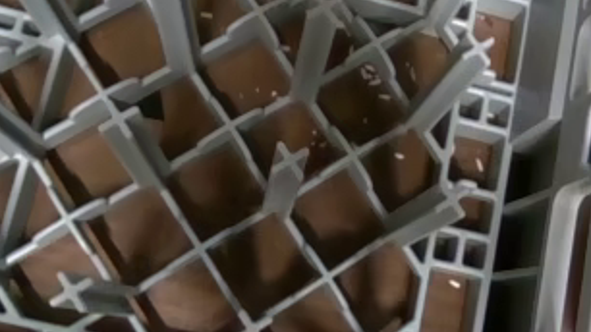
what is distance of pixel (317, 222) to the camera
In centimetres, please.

Around 28.2 centimetres.

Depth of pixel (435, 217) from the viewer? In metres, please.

Around 0.220 metres.

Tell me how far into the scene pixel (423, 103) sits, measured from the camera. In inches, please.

The depth is 10.1 inches.

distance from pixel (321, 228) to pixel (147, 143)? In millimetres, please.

approx 83 millimetres

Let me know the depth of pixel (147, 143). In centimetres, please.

27.5 centimetres from the camera.

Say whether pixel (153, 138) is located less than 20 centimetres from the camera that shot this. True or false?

false

